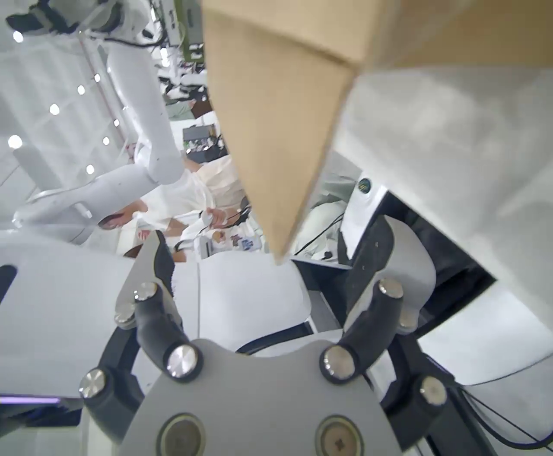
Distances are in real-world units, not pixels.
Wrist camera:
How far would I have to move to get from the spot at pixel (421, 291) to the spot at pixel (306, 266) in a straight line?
around 503 mm
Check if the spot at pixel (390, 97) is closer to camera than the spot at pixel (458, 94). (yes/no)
no
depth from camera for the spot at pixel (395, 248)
around 76 mm
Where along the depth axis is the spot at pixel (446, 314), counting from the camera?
around 462 mm
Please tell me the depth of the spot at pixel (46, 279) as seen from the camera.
around 274 mm
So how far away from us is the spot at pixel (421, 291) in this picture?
around 73 mm
